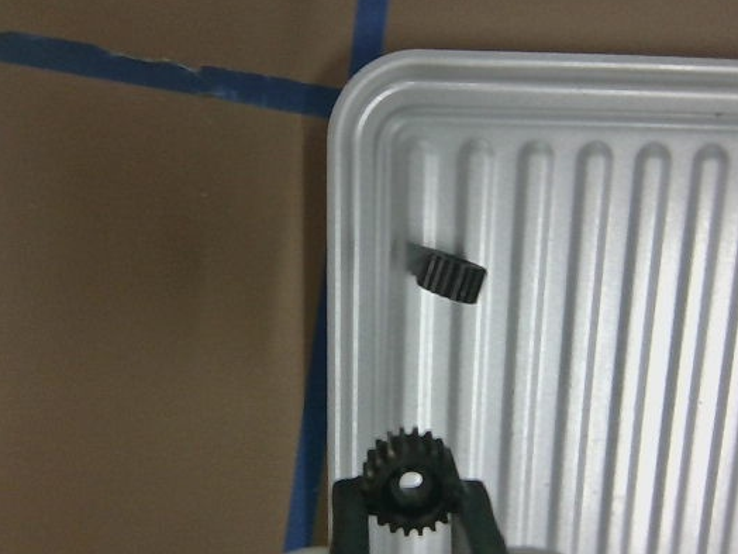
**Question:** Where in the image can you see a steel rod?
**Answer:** No steel rod in view.

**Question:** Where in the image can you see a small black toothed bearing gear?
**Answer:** column 410, row 481

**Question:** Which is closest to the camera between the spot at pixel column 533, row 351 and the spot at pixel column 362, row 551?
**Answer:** The spot at pixel column 362, row 551.

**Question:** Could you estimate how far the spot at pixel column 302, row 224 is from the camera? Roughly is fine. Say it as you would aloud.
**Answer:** Twenty-two centimetres.

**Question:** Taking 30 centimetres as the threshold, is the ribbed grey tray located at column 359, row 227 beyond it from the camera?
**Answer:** Nope.

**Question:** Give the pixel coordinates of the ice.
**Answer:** Ice not found.

